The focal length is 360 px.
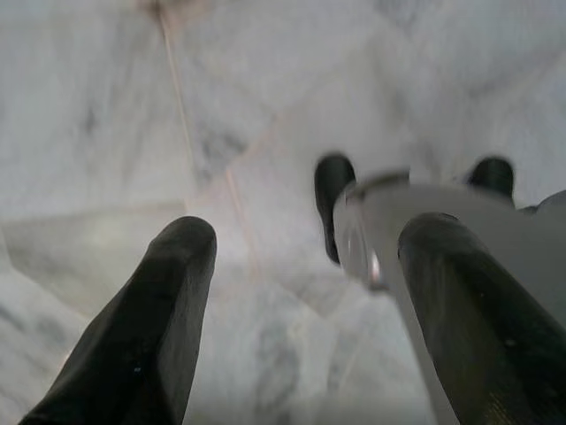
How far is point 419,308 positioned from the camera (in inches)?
3.62

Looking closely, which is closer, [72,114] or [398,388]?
[72,114]

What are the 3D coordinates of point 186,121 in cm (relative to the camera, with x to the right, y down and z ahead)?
(-16.6, -15.8, 58.5)

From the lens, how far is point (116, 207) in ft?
2.048

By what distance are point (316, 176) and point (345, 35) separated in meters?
0.224

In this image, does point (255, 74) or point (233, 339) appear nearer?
point (255, 74)

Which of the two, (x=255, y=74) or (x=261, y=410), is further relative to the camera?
(x=261, y=410)

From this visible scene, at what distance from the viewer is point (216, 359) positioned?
68.1 cm

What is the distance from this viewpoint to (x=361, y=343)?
0.666m

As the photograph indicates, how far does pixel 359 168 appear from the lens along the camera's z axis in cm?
60.2

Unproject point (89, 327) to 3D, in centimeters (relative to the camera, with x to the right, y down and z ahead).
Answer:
(-3.5, 1.9, 6.2)

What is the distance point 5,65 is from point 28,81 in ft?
0.127

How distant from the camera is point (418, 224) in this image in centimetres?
9.9

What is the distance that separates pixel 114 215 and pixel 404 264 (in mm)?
626

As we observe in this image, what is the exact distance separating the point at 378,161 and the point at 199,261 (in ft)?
1.812

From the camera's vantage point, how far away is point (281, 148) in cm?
59.3

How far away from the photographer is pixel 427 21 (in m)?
0.544

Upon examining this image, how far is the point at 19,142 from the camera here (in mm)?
598

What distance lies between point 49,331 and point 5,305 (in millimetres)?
93

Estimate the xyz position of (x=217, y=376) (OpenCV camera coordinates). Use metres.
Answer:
(-0.135, 0.311, 0.690)

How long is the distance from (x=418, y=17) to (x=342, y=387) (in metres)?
0.665
